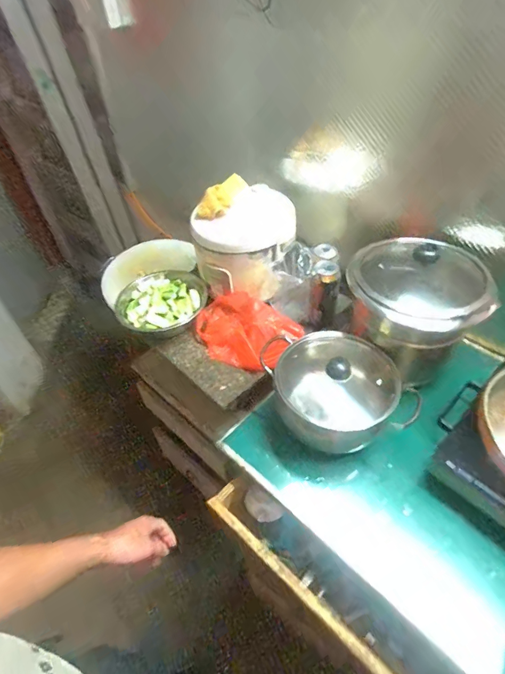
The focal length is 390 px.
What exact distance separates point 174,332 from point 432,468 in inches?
26.38

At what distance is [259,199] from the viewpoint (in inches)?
35.80

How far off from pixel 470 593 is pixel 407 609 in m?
0.099

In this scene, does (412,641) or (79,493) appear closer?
(412,641)

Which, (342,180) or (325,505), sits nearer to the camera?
(325,505)

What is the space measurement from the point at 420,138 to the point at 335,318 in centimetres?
50.9

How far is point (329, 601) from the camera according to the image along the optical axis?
70.4cm

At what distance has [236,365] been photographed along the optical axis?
931 millimetres

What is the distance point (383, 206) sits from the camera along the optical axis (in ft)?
3.670

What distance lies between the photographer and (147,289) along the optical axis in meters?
1.047

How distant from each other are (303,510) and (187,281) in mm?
637

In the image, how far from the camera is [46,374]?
2.069 metres

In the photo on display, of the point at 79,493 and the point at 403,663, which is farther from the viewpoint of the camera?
the point at 79,493

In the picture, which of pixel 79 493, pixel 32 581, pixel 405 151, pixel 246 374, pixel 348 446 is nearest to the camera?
pixel 32 581

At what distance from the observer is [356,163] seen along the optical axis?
1033 millimetres

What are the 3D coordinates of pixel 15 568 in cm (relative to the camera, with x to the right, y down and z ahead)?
(-27.9, 27.3, 46.0)

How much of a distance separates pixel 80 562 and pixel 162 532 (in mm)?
175

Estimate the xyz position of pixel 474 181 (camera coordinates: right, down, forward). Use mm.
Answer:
(598, -418, 1050)

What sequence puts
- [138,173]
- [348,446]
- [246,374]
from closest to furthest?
1. [348,446]
2. [246,374]
3. [138,173]

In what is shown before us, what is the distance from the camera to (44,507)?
5.709 ft

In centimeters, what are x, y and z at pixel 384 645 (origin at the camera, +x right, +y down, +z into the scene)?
(21.8, 50.7, 64.3)

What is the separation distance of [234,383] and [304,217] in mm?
553

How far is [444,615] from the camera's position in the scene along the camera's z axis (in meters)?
0.606
